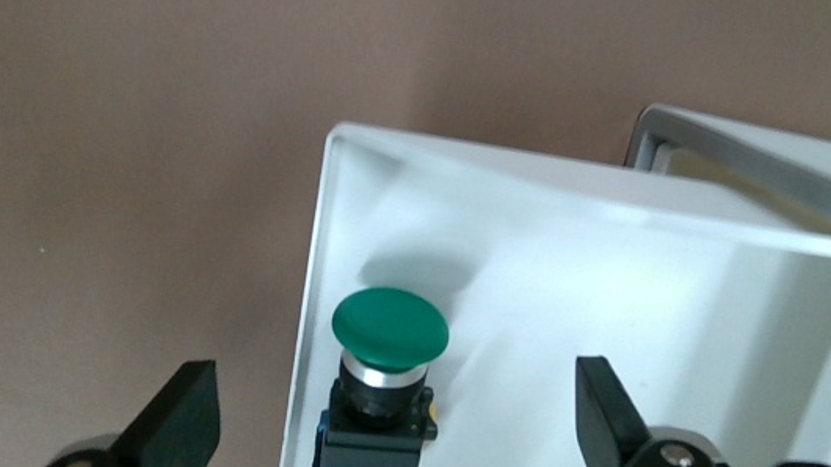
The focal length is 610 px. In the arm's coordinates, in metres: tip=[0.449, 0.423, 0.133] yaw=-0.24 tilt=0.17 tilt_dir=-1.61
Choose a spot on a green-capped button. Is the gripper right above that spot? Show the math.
Green-capped button: pixel (389, 326)
Spot straight below the gripper: (398, 310)
Error right in the image: about -0.003 m
Error up in the image: about -0.003 m
Image right, in the arm's axes = (cos(yaw), sin(yaw)) = (cos(-0.24), sin(-0.24)) = (0.971, -0.238)
Image up, in the arm's axes = (-sin(yaw), cos(yaw)) = (0.238, 0.971)
Move = error right * image right + error up * image up = -0.003 * (0.971, -0.238) + (-0.003) * (0.238, 0.971) = (-0.004, -0.002) m
Goal = tip + move = (0.449, 0.423) + (-0.004, -0.002) = (0.445, 0.421) m
Distance to move = sqrt((-0.004)^2 + (-0.002)^2) = 0.004 m
Lined up (within 0.02 m)? 0.004 < 0.02, so yes
